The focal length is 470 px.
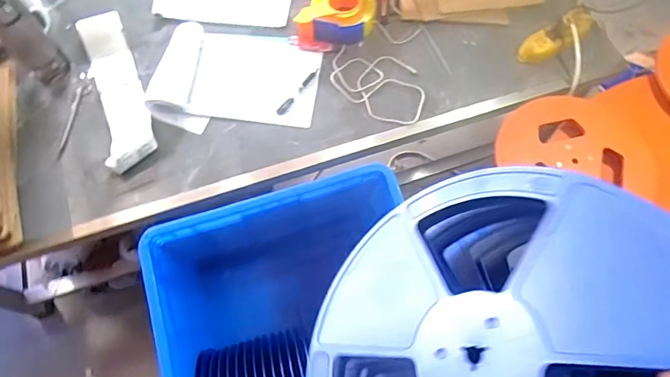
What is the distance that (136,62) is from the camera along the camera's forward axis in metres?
1.017

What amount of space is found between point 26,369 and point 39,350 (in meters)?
0.055

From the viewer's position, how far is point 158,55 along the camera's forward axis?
1.024 m

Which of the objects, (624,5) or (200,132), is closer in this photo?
(200,132)

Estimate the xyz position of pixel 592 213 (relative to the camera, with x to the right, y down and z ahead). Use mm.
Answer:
(193, 19, 350)

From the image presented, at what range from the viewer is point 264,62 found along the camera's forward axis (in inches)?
40.48

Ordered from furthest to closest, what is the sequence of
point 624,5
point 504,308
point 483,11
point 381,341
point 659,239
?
1. point 624,5
2. point 483,11
3. point 381,341
4. point 504,308
5. point 659,239

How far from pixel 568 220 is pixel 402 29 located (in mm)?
798

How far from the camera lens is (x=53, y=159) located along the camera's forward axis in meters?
0.927

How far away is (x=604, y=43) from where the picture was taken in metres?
1.074

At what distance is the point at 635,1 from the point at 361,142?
121.7 cm

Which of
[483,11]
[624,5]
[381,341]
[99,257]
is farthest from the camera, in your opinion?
[624,5]

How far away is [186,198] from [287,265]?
1.358 feet

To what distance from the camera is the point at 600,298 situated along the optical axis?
12.77 inches

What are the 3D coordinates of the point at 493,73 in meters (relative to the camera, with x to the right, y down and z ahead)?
(0.345, -0.251, 1.019)

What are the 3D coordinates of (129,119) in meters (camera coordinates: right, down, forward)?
(-0.419, -0.140, 0.952)

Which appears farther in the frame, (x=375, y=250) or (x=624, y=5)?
(x=624, y=5)

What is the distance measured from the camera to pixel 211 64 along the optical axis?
101.6 cm

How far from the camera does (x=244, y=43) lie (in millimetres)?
1044

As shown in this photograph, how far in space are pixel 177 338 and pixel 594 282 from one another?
726mm

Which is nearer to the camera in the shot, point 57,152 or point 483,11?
point 57,152

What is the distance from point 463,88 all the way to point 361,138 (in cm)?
25.2

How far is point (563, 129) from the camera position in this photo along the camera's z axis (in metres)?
0.895
